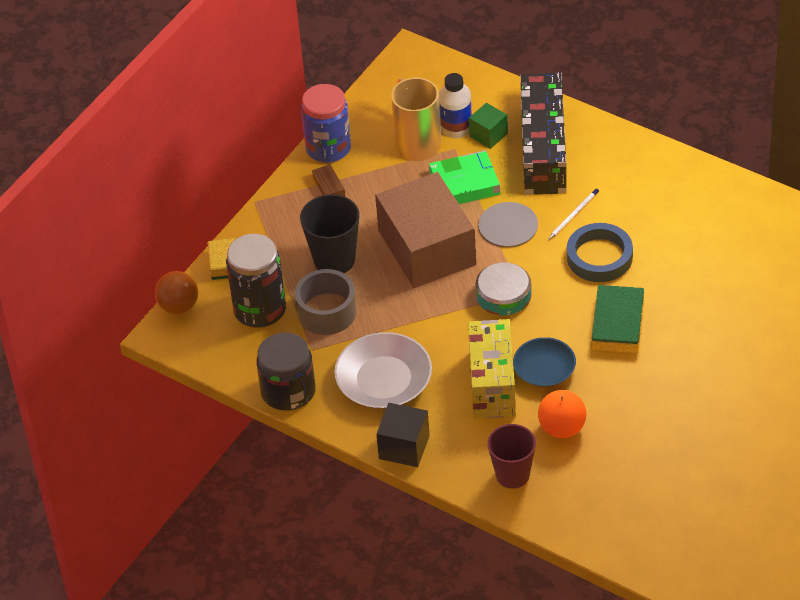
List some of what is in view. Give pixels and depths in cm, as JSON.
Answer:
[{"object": "box", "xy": [543, 134], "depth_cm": 440.3}, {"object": "coaster", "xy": [508, 224], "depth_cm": 437.3}]

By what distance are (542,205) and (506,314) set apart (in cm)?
23.8

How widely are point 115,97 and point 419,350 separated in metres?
0.66

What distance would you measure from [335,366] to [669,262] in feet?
1.81

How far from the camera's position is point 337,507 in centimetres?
518.2

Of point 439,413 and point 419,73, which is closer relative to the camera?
point 439,413

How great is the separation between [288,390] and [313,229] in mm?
322

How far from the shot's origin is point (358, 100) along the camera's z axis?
15.016 feet

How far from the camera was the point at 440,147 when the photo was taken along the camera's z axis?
4493 mm

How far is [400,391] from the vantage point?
4167 mm

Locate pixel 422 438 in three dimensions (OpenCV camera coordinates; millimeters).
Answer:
(33, 202, 4069)

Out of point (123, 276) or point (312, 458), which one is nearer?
point (123, 276)

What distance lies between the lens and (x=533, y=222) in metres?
4.37

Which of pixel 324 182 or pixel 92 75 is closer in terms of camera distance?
pixel 324 182

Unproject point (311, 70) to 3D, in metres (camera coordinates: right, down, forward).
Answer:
(-0.189, -0.489, 5.941)

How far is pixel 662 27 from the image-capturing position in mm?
5968

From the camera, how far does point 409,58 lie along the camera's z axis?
4635 mm

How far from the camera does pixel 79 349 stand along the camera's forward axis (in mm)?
4643
